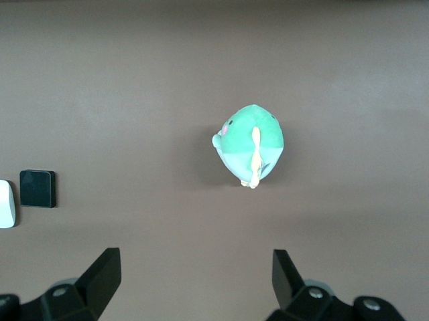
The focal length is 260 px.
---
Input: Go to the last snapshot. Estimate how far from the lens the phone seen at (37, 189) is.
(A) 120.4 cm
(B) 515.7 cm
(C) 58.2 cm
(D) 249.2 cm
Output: C
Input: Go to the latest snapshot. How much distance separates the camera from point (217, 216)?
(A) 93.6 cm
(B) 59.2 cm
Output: B
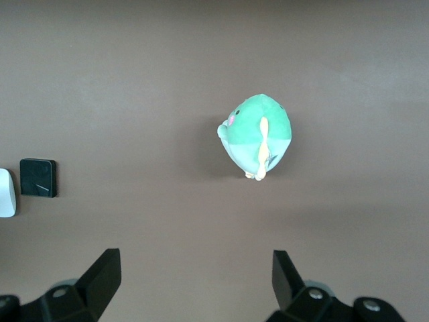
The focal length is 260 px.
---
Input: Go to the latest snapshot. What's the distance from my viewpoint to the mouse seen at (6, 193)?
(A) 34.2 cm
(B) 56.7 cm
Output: B
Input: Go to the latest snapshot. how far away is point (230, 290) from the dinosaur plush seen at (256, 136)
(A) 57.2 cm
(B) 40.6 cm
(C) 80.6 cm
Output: B
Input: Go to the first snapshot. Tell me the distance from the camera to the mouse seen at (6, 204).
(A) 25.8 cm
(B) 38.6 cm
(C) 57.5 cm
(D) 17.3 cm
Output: C
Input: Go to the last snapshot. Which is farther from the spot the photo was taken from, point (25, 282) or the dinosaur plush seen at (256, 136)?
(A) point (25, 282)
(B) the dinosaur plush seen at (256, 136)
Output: A
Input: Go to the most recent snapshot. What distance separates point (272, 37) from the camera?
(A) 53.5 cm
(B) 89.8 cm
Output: A
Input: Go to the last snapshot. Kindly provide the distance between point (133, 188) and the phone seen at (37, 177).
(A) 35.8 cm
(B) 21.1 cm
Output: B
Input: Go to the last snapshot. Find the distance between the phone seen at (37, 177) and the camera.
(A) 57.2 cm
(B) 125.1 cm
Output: A
